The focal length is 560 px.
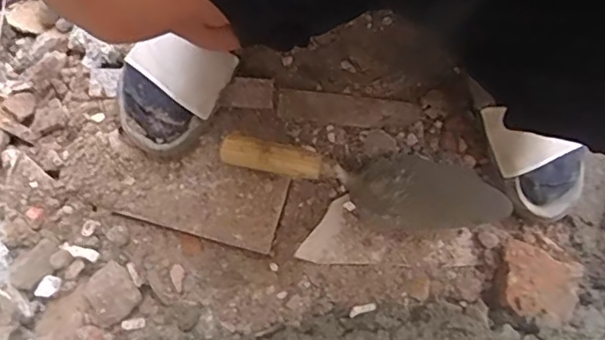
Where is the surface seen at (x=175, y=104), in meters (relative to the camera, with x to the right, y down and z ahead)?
(-0.135, -0.069, 0.596)

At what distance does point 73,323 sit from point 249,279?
18.5cm

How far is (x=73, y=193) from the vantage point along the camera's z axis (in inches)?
23.35

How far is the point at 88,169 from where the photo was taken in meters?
0.596

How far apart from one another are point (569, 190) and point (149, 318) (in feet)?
1.556

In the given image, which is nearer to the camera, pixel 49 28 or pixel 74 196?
pixel 74 196

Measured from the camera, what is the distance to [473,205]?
0.572 metres

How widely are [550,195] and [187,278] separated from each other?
1.323 feet

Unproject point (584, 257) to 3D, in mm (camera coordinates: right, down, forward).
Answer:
(311, 96, 617)

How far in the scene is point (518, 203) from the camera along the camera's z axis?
0.587 meters

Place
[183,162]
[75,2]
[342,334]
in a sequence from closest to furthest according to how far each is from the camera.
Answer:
[75,2] → [342,334] → [183,162]

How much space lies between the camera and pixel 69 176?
0.597m

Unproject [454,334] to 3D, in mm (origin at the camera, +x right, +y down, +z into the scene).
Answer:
(150, 161, 552)

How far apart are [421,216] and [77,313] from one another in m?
0.369

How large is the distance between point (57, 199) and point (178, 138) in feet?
0.465

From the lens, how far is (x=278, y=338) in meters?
0.580

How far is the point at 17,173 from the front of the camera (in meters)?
0.590

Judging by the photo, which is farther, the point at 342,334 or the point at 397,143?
the point at 397,143

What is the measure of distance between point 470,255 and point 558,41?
30.8 cm

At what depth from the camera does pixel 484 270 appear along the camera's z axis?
0.608 meters

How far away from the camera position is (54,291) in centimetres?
58.2

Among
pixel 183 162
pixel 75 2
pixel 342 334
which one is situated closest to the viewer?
pixel 75 2
